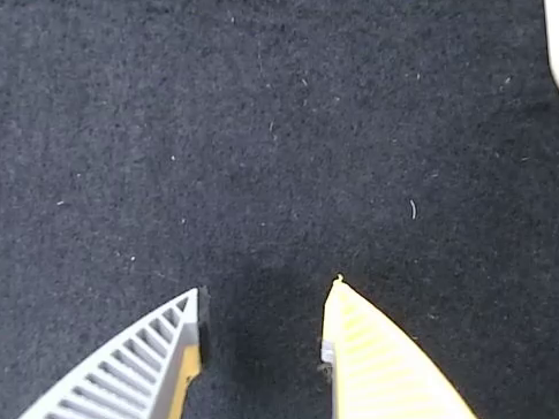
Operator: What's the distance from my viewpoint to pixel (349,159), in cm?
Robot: 14.9
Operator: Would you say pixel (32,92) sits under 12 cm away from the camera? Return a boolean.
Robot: false
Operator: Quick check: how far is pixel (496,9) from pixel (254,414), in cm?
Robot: 13.3
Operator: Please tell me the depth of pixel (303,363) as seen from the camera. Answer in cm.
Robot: 14.2
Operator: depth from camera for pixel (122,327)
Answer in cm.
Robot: 14.2
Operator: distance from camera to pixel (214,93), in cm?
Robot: 15.1
